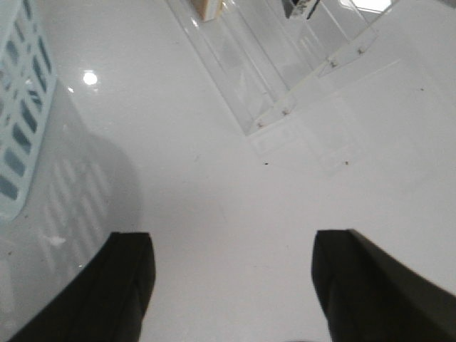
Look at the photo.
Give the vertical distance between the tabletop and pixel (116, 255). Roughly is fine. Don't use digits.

nine inches

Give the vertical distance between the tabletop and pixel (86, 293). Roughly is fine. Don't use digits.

nine inches

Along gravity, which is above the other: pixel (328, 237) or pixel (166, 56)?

pixel (328, 237)

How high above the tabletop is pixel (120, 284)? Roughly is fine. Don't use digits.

nine inches

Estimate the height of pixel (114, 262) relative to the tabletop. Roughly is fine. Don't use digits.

nine inches

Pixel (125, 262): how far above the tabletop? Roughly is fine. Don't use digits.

nine inches

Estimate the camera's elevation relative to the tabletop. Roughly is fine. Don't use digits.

thirteen inches

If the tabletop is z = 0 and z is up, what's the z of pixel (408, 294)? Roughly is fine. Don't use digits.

ten inches

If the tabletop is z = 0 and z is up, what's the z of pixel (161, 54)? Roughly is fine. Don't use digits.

zero inches

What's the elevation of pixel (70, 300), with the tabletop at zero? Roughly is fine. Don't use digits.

ten inches

